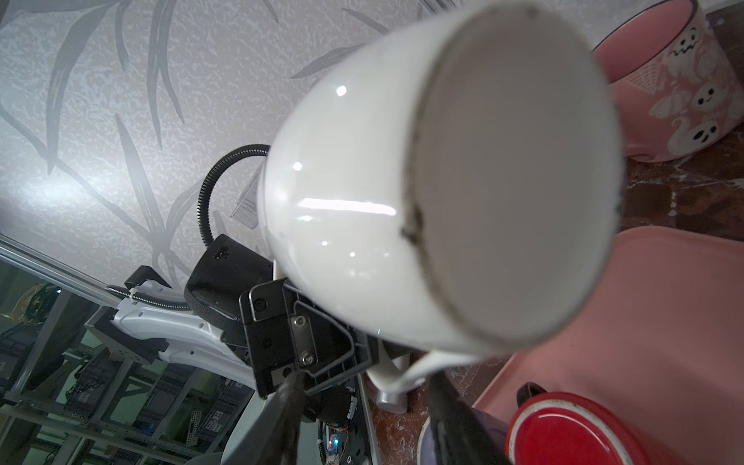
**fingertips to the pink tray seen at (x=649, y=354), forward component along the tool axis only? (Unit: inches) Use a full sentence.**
The along-axis distance from the fingertips to the pink tray seen at (x=649, y=354) works out to 3.4 in.

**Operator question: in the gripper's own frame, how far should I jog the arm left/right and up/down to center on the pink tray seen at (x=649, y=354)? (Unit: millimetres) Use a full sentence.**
The alignment correction needed for the pink tray seen at (x=649, y=354) in the gripper frame is 238 mm to the right and 91 mm down.

